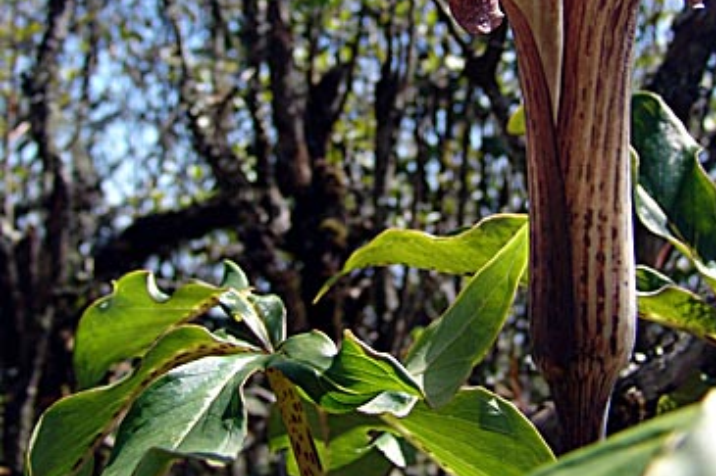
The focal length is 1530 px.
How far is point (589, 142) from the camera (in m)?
0.31
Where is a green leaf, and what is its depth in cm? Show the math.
Position in the image: (106, 406)
Endpoints: (26, 471), (206, 332)
Span in the image = √((206 - 26)² + (471 - 332)²) = 227 px
Real span ≈ 4.8 cm
Distance from the camera = focal length × real span / span in the image = 1530 × 4.8 / 227 = 32.4 cm
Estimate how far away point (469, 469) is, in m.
0.31
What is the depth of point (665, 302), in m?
0.37
